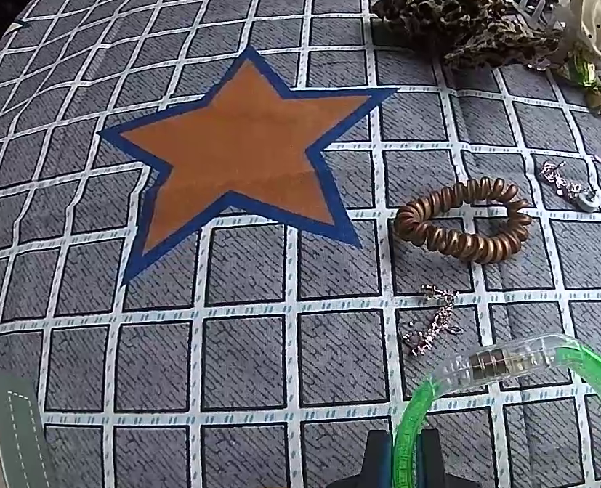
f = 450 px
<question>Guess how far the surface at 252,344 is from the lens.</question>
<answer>17.6 cm, roughly.</answer>
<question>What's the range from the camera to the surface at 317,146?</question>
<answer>Maybe 22.5 cm.</answer>
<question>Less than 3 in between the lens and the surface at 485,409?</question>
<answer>No</answer>
